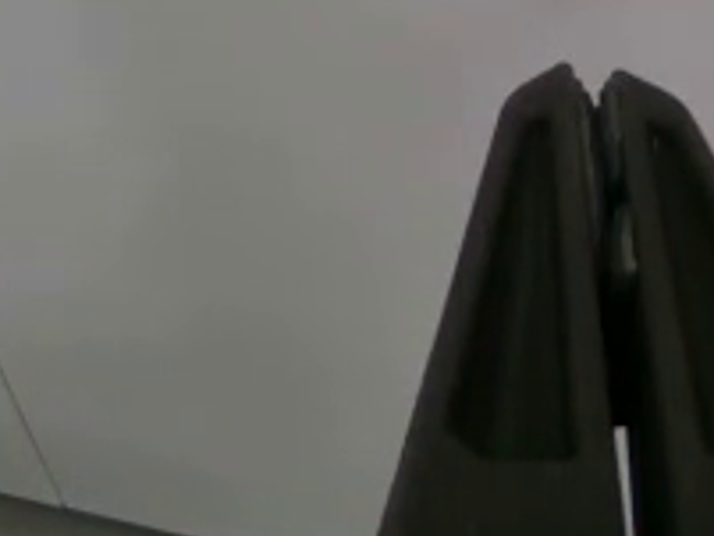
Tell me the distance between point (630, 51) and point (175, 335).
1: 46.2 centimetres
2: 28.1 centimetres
2
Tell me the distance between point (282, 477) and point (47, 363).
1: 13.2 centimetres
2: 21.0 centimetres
1
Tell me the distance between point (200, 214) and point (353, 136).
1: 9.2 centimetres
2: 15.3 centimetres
1
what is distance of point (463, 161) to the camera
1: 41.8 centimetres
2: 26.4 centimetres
1
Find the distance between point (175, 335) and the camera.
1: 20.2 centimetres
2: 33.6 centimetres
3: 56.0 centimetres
3
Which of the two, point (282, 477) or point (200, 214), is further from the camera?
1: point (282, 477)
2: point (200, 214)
1
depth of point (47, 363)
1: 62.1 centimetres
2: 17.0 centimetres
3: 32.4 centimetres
1
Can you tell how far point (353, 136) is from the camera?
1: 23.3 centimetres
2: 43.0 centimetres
2
